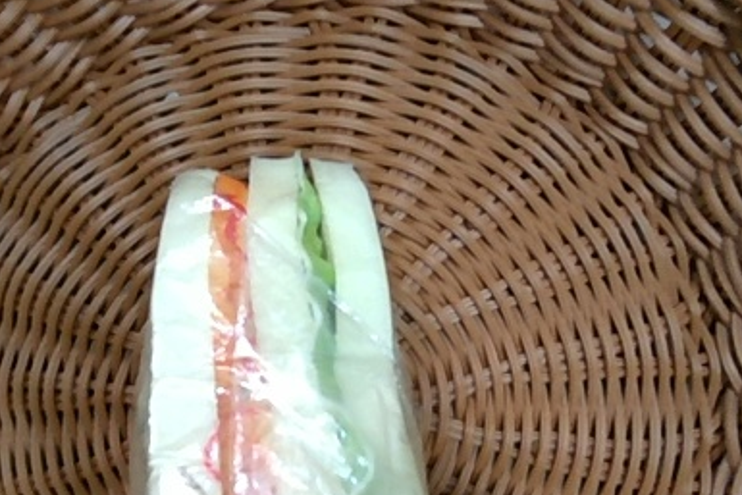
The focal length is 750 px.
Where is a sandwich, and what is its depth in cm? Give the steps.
Position in the image: (284, 480)
Endpoints: (141, 453), (415, 453)
Size in the image = 415 − 141 = 274 px
Actual size ≈ 5.3 cm
Depth = focal length × actual size ÷ size in the image = 750 × 5.3 ÷ 274 = 14.5 cm
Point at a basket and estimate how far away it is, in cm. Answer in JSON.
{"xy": [710, 270], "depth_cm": 19.3}
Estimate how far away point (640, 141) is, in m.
0.193
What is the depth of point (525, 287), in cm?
20.5
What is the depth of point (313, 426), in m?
0.140
